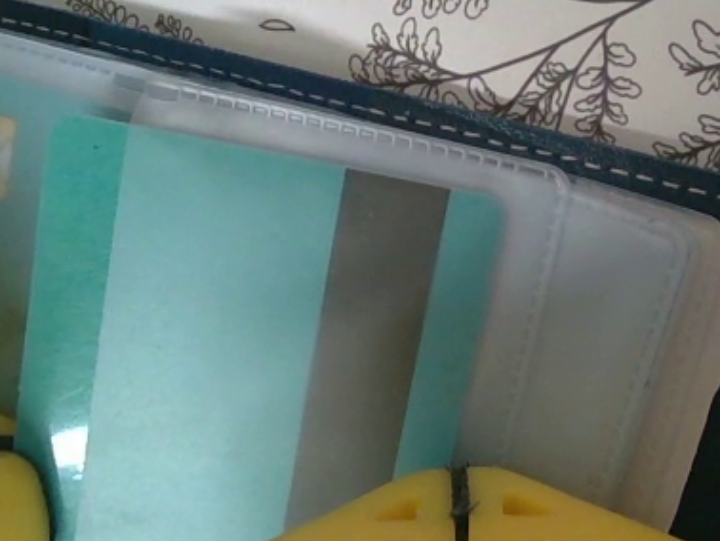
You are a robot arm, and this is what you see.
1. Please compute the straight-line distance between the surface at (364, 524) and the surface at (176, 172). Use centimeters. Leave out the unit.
4.6
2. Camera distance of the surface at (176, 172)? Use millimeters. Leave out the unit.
93
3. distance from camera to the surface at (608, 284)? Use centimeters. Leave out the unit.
8.4
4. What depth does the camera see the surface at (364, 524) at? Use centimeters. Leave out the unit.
7.7
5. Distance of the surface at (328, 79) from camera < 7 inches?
yes
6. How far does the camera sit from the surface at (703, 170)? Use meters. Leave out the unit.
0.081
